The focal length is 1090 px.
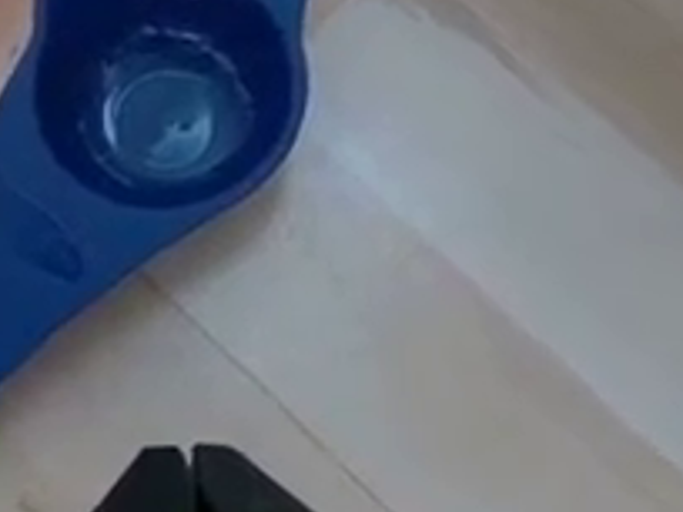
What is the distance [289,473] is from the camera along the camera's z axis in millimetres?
212

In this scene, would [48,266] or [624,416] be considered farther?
[624,416]

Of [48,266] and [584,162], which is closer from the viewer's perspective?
[48,266]

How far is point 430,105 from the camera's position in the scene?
0.765 ft

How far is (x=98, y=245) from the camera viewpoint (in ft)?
0.646

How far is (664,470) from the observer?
220 millimetres

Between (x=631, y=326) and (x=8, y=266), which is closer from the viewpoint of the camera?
(x=8, y=266)

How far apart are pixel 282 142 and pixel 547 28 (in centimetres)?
6.6

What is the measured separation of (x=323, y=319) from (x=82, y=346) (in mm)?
48

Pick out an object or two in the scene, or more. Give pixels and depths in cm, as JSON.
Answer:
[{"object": "dark blue cup", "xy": [98, 172], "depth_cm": 21.0}]

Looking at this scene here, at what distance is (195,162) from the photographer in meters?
0.221

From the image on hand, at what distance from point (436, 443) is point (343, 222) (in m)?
0.047

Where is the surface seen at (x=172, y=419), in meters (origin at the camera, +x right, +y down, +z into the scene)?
(-0.033, 0.032, 0.211)

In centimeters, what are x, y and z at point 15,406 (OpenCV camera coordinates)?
(-6.4, 3.0, 20.8)

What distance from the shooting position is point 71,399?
8.24 inches

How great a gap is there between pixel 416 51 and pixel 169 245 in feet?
0.213

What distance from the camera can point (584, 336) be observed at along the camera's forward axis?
22.5 cm

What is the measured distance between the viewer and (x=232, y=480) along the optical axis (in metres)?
0.096
